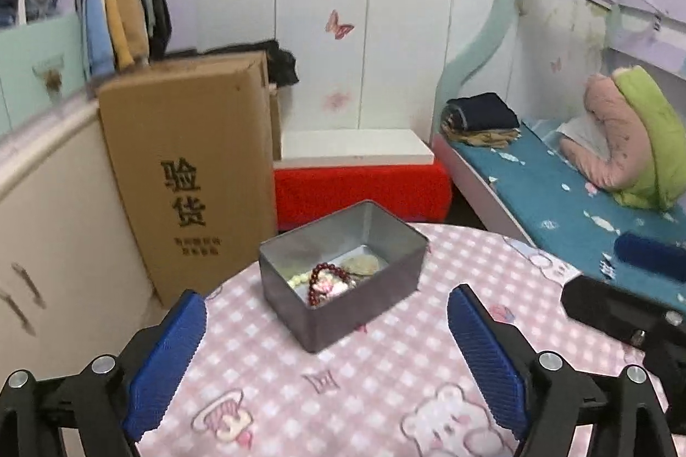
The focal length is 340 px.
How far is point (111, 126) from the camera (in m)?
0.772
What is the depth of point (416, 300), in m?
0.344
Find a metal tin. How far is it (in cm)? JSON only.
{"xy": [363, 225], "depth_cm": 39.6}
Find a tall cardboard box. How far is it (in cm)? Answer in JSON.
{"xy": [187, 128], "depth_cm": 80.1}
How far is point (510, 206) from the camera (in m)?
1.031
